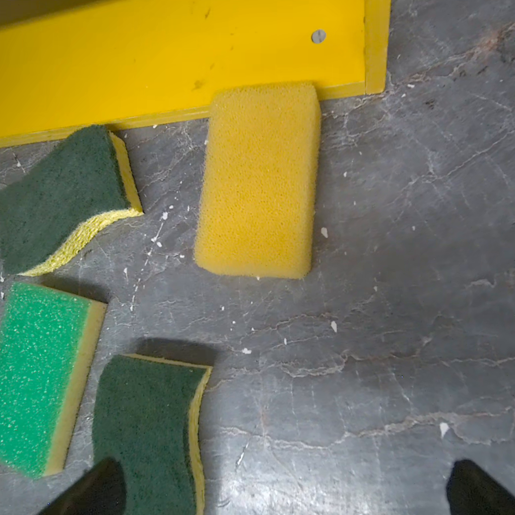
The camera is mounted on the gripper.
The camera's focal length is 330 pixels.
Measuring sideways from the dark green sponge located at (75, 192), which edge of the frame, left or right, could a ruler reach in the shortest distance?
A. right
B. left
B
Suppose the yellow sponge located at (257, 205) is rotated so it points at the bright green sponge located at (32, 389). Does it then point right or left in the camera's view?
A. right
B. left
B
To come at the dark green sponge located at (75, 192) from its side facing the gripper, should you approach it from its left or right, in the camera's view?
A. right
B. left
A
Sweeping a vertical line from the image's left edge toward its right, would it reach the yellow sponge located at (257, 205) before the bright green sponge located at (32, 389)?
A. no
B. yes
A
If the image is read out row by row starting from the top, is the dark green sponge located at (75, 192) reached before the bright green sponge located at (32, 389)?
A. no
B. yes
B
